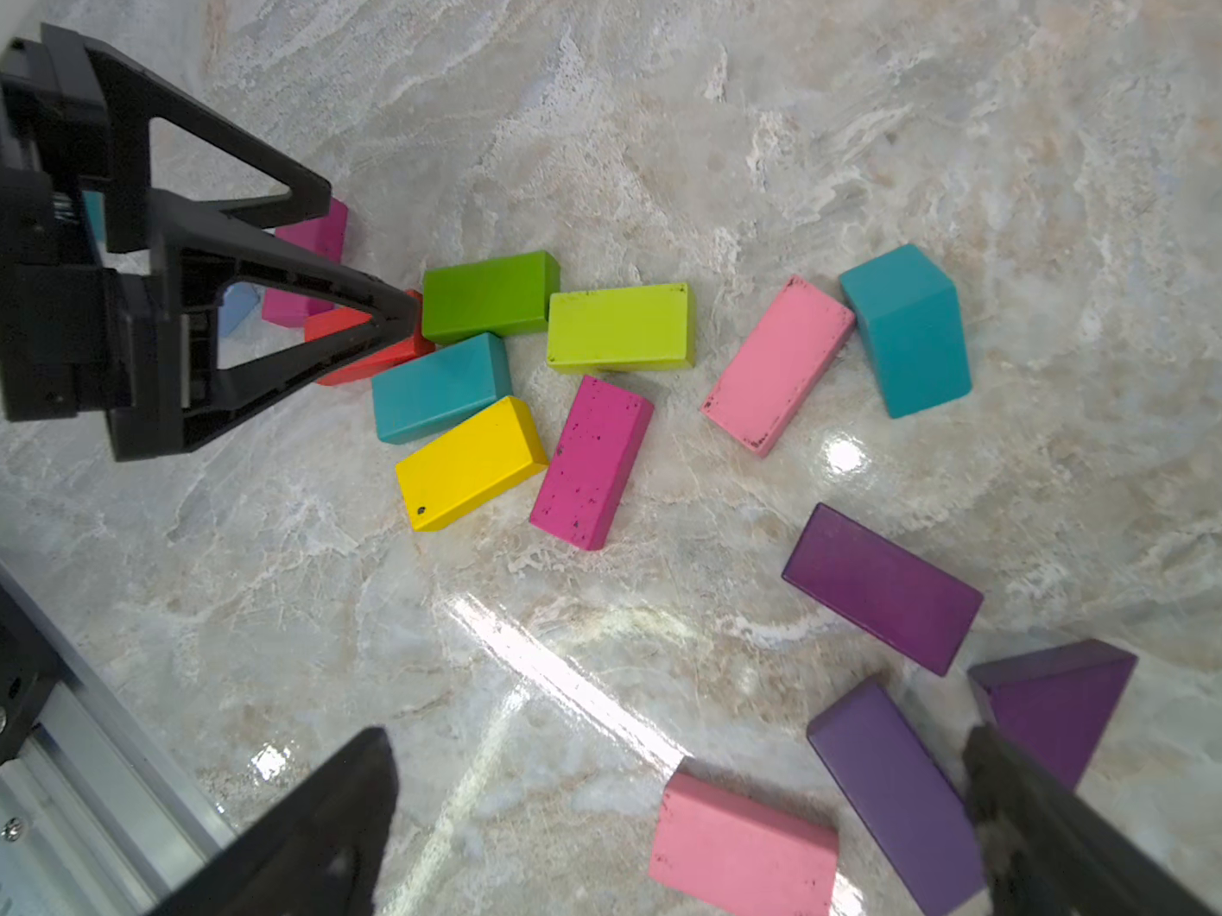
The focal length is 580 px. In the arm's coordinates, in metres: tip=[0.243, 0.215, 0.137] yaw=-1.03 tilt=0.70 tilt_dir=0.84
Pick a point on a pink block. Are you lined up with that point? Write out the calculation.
Pink block: pixel (743, 859)
Going straight down, the gripper lands at: (771, 643)
Offset right in the picture: about -0.008 m
Offset up in the picture: about -0.063 m
Picture right, in the arm's axes = (cos(yaw), sin(yaw)) = (cos(-1.03), sin(-1.03)) = (0.515, -0.857)
Picture up, in the arm's axes = (-sin(yaw), cos(yaw)) = (0.857, 0.515)
Move = offset right * picture right + offset up * picture up = -0.008 * (0.515, -0.857) + (-0.063) * (0.857, 0.515) = (-0.058, -0.026) m
Target = tip + move = (0.243, 0.215) + (-0.058, -0.026) = (0.185, 0.189) m
Length of the move = sqrt((-0.058)^2 + (-0.026)^2) = 0.064 m
Lined up (within 0.02 m)? 0.064 >= 0.02, so no
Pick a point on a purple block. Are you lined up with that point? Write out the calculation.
Purple block: pixel (891, 796)
Going straight down, the gripper lands at: (771, 643)
Offset right in the picture: about 0.039 m
Offset up in the picture: about -0.040 m
Picture right, in the arm's axes = (cos(yaw), sin(yaw)) = (cos(-1.03), sin(-1.03)) = (0.515, -0.857)
Picture up, in the arm's axes = (-sin(yaw), cos(yaw)) = (0.857, 0.515)
Move = offset right * picture right + offset up * picture up = 0.039 * (0.515, -0.857) + (-0.040) * (0.857, 0.515) = (-0.014, -0.054) m
Target = tip + move = (0.243, 0.215) + (-0.014, -0.054) = (0.229, 0.161) m
Length of the move = sqrt((-0.014)^2 + (-0.054)^2) = 0.056 m
Lined up (within 0.02 m)? 0.056 >= 0.02, so no
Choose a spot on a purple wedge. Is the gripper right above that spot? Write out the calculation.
Purple wedge: pixel (1062, 708)
Going straight down, the gripper lands at: (771, 643)
Offset right in the picture: about 0.086 m
Offset up in the picture: about -0.008 m
Picture right, in the arm's axes = (cos(yaw), sin(yaw)) = (cos(-1.03), sin(-1.03)) = (0.515, -0.857)
Picture up, in the arm's axes = (-sin(yaw), cos(yaw)) = (0.857, 0.515)
Move = offset right * picture right + offset up * picture up = 0.086 * (0.515, -0.857) + (-0.008) * (0.857, 0.515) = (0.037, -0.078) m
Target = tip + move = (0.243, 0.215) + (0.037, -0.078) = (0.280, 0.137) m
Length of the move = sqrt(0.037^2 + (-0.078)^2) = 0.086 m
Lined up (within 0.02 m)? 0.086 >= 0.02, so no
